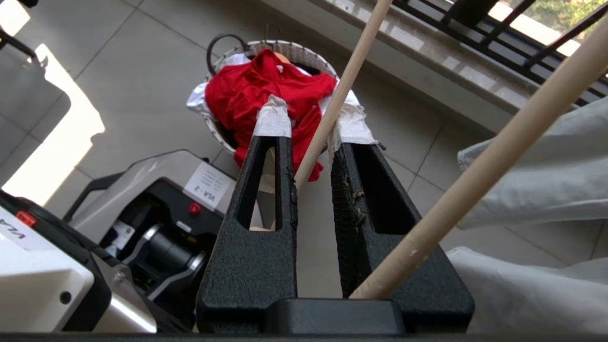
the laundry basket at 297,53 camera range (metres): 1.068
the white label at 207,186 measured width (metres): 0.100
